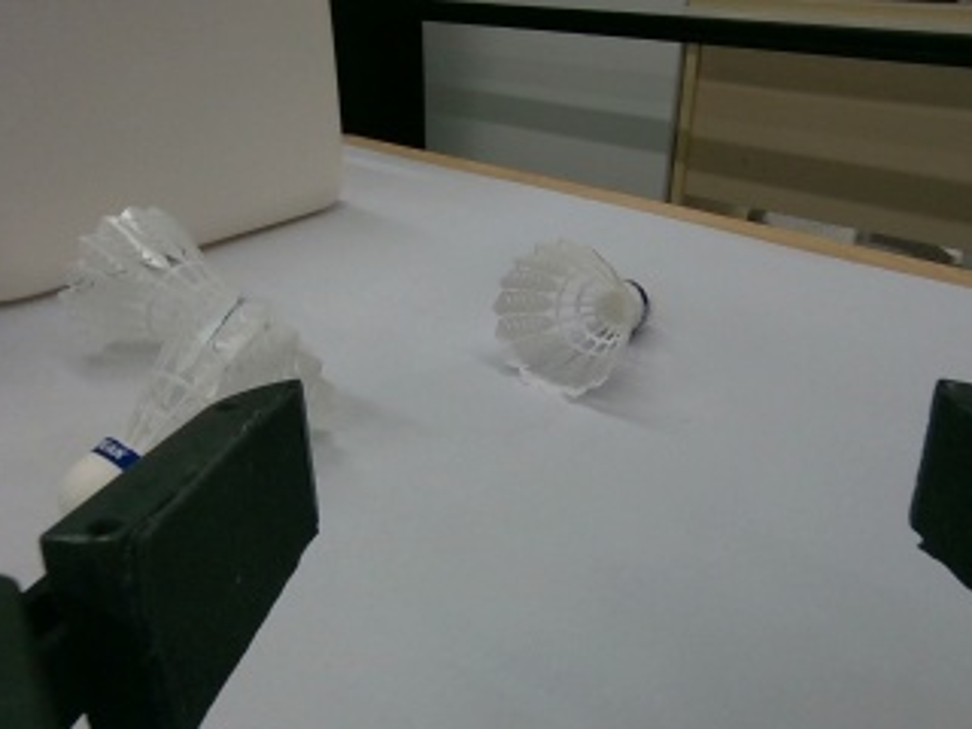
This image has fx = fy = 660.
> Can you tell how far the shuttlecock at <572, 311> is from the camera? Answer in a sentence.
Looking through the camera, the shuttlecock at <572, 311> is about 278 millimeters away.
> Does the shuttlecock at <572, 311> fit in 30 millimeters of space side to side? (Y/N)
N.
